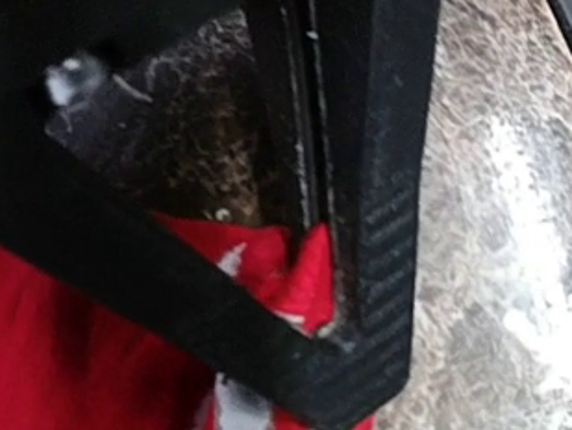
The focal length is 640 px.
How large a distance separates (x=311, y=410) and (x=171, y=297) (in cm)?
2.9

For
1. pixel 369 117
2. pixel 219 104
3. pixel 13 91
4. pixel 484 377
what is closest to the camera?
pixel 13 91

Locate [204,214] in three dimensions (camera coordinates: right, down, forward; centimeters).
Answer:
(-1.5, 0.0, 11.9)

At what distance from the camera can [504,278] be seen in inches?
4.18

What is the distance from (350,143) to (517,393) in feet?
0.18

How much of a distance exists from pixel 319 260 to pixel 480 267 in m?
0.04

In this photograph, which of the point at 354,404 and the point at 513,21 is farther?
the point at 513,21

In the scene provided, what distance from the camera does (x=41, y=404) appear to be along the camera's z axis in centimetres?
10.2

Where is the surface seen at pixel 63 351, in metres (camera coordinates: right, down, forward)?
(-0.039, 0.024, 0.105)

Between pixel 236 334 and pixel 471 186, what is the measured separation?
0.06 meters

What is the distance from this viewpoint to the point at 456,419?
0.330 feet

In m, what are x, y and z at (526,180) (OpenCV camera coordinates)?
(0.044, -0.007, 0.111)

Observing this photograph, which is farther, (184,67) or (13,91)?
(184,67)

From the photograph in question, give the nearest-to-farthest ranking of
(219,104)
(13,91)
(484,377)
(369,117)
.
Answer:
(13,91) < (369,117) < (484,377) < (219,104)

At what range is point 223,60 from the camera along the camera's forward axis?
130 millimetres

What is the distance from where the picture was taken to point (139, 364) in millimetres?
103

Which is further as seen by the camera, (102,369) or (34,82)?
(102,369)

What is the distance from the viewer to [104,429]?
0.10 meters

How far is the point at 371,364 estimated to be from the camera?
8.5 centimetres

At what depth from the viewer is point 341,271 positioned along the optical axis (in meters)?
0.08

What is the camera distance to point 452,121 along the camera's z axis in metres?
0.12

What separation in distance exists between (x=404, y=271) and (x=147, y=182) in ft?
0.20

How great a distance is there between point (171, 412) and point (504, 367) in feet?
0.18
